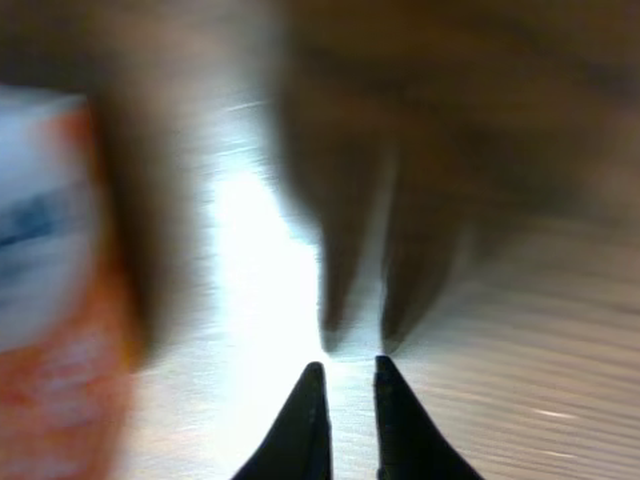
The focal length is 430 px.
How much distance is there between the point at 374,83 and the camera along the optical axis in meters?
0.069

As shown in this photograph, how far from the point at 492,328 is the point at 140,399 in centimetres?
9.6

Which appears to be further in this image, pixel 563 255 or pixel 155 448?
pixel 155 448

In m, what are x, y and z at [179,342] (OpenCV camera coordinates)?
(-0.034, 0.025, 0.108)

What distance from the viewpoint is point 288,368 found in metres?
0.109

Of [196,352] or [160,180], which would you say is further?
[196,352]

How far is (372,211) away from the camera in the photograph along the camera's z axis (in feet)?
0.267

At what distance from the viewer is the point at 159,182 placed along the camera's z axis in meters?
0.083

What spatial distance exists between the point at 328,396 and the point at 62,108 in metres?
0.087

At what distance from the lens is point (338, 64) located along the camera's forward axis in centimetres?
6.8

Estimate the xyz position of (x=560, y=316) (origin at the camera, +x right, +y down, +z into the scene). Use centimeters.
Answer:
(5.1, 1.6, 9.0)

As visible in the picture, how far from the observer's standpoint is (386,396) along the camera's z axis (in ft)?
0.249

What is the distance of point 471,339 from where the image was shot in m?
0.096

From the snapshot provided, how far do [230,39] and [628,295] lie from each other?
0.090 metres

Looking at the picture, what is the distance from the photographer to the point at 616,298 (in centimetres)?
8.5

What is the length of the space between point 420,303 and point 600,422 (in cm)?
6.2

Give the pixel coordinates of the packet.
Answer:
[8,267]

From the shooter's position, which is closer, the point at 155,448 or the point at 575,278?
the point at 575,278
